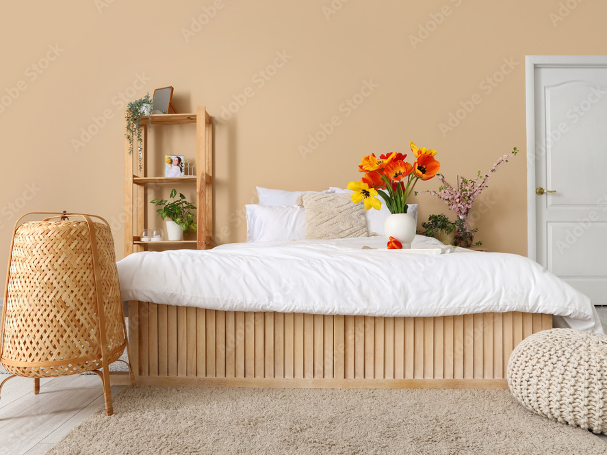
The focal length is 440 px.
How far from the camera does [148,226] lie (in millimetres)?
3589

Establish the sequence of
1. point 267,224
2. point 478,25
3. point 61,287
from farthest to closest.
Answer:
1. point 478,25
2. point 267,224
3. point 61,287

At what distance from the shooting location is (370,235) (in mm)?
2822

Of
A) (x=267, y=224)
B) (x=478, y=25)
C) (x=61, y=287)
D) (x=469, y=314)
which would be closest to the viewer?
(x=61, y=287)

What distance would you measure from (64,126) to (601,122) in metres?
4.36

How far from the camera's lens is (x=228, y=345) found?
1608 mm

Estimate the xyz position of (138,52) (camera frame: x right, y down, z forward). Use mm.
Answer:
(-1356, -1440, 3573)

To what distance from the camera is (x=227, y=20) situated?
3.57 metres

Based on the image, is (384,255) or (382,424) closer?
(382,424)

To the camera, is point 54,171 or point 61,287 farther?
point 54,171

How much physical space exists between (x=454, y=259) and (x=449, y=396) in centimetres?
48

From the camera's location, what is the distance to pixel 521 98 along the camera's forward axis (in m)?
3.56

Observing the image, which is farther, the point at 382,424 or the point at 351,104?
the point at 351,104

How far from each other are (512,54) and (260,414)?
344 centimetres

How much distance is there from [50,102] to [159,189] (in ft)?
3.78

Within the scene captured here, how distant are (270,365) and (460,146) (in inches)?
104

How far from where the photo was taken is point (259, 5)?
356 centimetres

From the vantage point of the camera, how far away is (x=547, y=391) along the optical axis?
4.40ft

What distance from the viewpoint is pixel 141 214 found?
3.54 metres

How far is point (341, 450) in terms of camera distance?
3.83 feet

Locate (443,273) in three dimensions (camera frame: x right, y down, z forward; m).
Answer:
(0.49, 0.16, 1.56)

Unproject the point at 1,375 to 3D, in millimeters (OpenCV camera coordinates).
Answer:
(-1273, 625, 1812)

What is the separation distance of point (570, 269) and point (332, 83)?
2.42 meters
